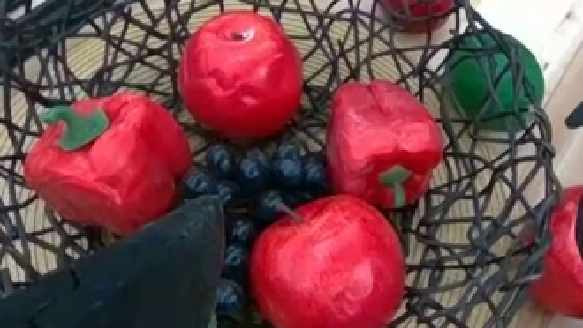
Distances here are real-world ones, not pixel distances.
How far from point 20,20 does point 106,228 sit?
12.3 cm

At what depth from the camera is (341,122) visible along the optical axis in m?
0.342

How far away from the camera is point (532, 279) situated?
0.259m

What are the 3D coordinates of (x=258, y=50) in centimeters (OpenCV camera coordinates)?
(-1.9, -6.9, 34.6)

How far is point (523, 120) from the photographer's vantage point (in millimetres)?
311

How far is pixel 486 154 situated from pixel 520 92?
92 mm

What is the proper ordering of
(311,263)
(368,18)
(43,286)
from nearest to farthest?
(43,286)
(311,263)
(368,18)

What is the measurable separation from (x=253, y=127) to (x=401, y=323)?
0.482ft

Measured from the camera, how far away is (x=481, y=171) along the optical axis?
0.366m

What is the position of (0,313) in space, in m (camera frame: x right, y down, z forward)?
(-0.032, 0.017, 0.069)

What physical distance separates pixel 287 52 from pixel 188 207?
0.265 metres

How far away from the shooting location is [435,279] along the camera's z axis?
1.121 feet

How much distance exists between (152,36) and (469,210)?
242mm

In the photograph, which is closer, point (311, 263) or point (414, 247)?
point (311, 263)

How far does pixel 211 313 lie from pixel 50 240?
259 mm

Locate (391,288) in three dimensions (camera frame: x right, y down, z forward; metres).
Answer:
(0.050, 0.062, 0.287)

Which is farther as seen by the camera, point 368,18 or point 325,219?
point 368,18

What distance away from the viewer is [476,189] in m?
0.366

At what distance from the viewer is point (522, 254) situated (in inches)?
11.15

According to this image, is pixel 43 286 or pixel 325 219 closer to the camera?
pixel 43 286

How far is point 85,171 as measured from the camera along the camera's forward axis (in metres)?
0.294

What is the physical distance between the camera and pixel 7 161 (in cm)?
34.2

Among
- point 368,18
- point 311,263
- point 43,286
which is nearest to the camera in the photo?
point 43,286
